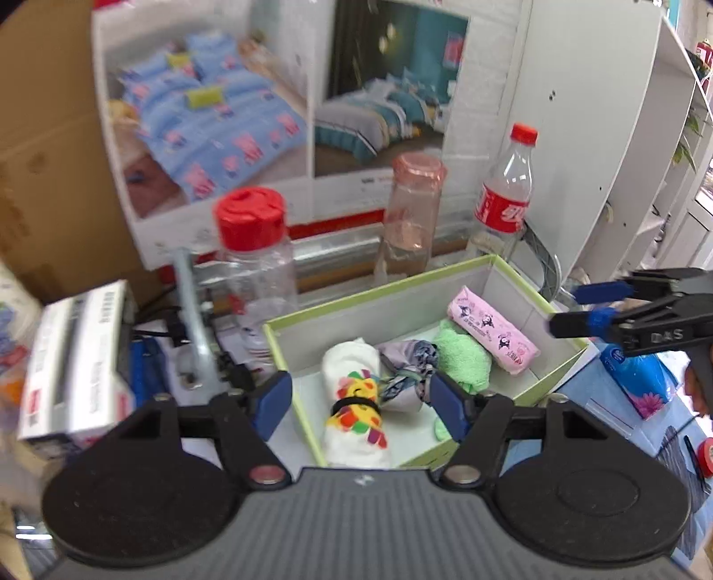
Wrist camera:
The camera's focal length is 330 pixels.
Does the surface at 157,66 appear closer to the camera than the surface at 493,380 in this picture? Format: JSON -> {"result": true}
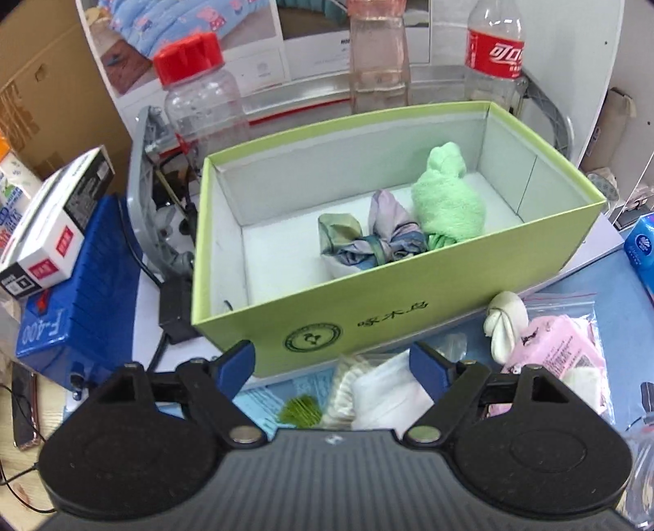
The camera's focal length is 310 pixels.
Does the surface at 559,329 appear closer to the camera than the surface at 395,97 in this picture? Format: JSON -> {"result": true}
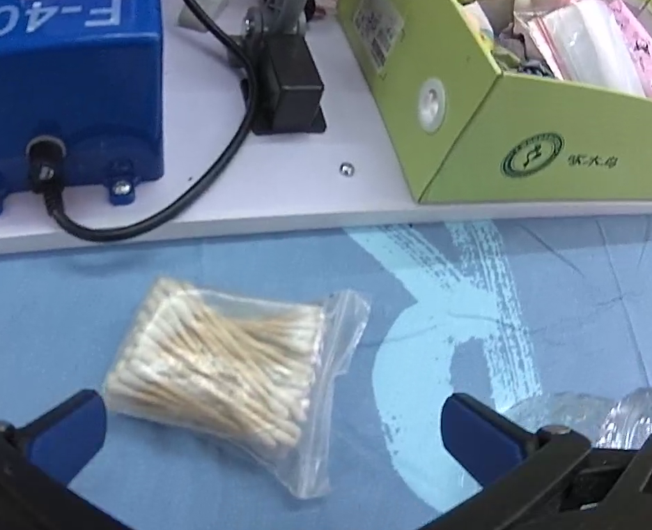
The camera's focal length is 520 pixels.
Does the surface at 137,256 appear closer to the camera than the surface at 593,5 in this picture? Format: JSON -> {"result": true}
